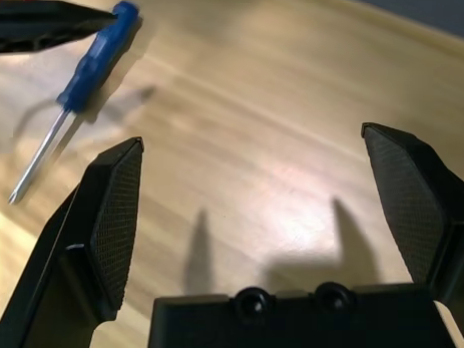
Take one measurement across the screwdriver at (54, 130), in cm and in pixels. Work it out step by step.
Real span ≈ 15.9 cm
Endpoints: (10, 203), (131, 4)
Apparent span = √((131 - 10)² + (203 - 4)²) = 233 px
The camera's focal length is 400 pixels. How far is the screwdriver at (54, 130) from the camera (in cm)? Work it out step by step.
Distance = focal length × real span / apparent span = 400 × 15.9 / 233 = 27.3 cm
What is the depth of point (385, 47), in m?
0.26
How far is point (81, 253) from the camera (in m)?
0.08
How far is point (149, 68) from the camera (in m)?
0.28
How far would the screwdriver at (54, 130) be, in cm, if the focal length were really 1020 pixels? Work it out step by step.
Distance = focal length × real span / apparent span = 1020 × 15.9 / 233 = 69.6 cm
